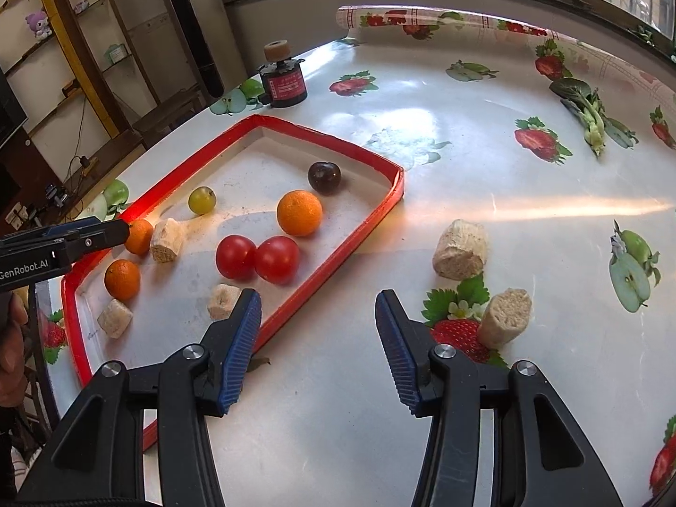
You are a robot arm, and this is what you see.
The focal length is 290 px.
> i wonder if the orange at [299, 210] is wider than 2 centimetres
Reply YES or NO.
YES.
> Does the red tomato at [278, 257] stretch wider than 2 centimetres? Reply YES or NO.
YES.
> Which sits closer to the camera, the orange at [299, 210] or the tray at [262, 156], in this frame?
orange
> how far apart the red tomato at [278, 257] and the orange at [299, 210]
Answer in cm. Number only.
3.9
